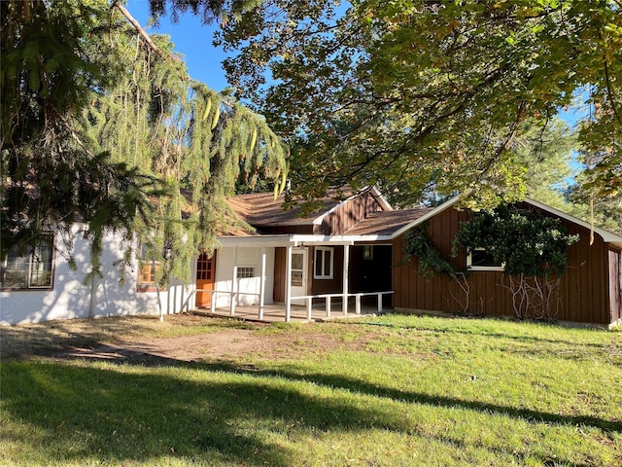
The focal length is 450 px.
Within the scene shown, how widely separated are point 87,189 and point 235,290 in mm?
11582

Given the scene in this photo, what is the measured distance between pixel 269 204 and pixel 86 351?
1214 centimetres

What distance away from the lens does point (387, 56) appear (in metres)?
4.91

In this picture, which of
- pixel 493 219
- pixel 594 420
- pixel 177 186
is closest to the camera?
pixel 594 420

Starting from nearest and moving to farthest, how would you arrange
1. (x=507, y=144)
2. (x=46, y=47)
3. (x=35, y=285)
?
(x=46, y=47) → (x=507, y=144) → (x=35, y=285)

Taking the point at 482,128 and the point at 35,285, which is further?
the point at 35,285

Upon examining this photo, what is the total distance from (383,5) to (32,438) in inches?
214

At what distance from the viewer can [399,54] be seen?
4.80m

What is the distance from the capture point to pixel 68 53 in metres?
4.09

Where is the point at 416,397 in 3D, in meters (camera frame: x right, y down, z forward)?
(1.36, 2.11, 5.72)

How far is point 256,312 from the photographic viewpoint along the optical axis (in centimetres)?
1428

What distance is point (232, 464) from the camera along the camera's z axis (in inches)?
143

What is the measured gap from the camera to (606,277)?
12281mm

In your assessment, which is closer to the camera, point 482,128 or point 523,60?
point 523,60

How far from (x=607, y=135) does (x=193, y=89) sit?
4788mm

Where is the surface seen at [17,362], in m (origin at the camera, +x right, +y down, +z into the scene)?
(-4.61, 2.02, 6.98)

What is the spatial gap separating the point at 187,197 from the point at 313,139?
636cm

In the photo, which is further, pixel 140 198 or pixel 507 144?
pixel 507 144

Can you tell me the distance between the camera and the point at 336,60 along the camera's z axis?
6.84 metres

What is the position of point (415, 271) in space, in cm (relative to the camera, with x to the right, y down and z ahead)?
(364, 134, 1552)

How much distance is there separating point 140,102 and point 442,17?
385 centimetres

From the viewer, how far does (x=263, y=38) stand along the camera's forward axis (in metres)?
7.33

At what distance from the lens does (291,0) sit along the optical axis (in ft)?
23.3
